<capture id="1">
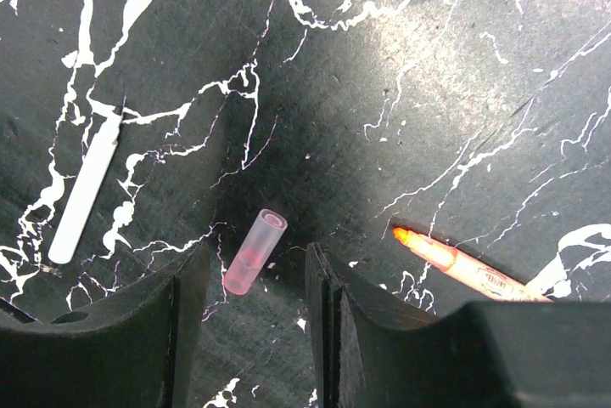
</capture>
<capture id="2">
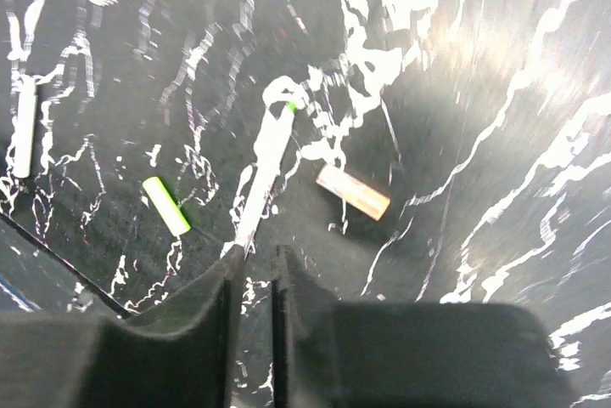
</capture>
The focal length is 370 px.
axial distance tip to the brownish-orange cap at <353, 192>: 2.0 in.
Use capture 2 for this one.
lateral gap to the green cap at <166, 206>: Left by 2.5 in.
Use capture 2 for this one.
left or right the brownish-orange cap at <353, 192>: Right.
